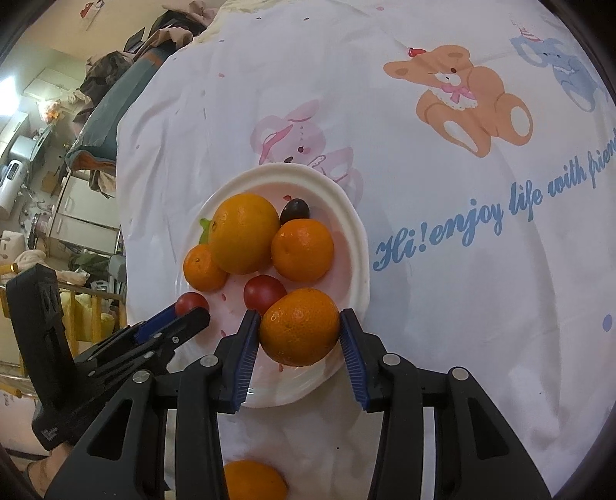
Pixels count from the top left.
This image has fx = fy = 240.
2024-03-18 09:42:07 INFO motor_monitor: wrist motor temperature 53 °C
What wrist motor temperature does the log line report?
The log reports a wrist motor temperature of 53 °C.

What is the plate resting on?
A white sheet with cartoon prints

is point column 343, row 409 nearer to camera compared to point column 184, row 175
Yes

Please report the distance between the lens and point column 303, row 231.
14.8 centimeters

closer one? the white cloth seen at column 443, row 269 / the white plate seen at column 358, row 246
The white cloth

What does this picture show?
A black gripper holds a round orange fruit above a plate of assorted fruit, on a sheet printed with cartoon animals, with a cluttered room in the background.

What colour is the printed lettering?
Blue

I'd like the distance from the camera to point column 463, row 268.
10.7 centimeters

